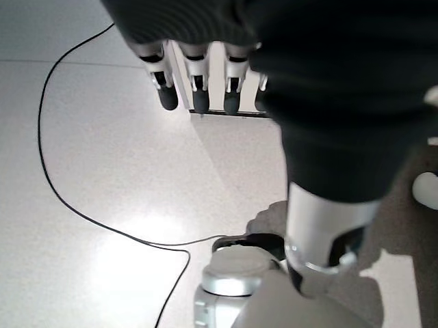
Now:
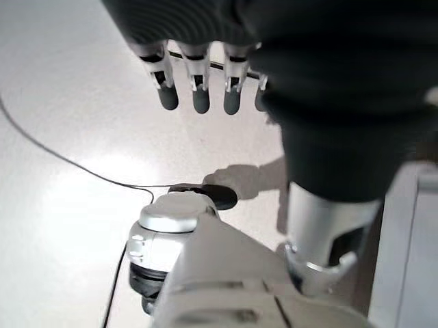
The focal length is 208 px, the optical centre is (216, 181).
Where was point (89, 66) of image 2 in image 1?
[126, 138]
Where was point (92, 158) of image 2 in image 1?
[133, 222]
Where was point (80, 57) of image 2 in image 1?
[117, 131]
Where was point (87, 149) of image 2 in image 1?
[128, 214]
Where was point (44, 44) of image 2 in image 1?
[86, 126]
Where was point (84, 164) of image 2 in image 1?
[126, 230]
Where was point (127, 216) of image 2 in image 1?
[173, 282]
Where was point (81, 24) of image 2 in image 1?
[116, 104]
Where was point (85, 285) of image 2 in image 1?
out of view
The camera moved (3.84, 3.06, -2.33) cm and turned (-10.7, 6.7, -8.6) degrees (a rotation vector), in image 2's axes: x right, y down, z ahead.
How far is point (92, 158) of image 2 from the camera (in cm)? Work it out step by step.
Match in image 1: (133, 222)
Lens distortion: small
Without the rotation = (133, 222) rotated by (10.7, -6.7, 8.6) degrees = (102, 169)
Parallax in y = 169 - 158 = 11 px
Pixels from centre = 169 - 181 = -12 px
Depth = (focal length * move down - pixels from centre * move ahead) / parallax = (208 * 3.06 - (-12) * (-2.33)) / 11 = (636.48 - 27.96) / 11 = 608.52 / 11 = 55.3 cm
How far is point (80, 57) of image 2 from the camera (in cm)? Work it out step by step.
Match in image 1: (117, 131)
Lens distortion: small
Without the rotation = (117, 131) rotated by (10.7, -6.7, 8.6) degrees = (89, 64)
Parallax in x = 89 - 80 = 9 px, too small to triangulate
Depth ≈ 58.2 cm
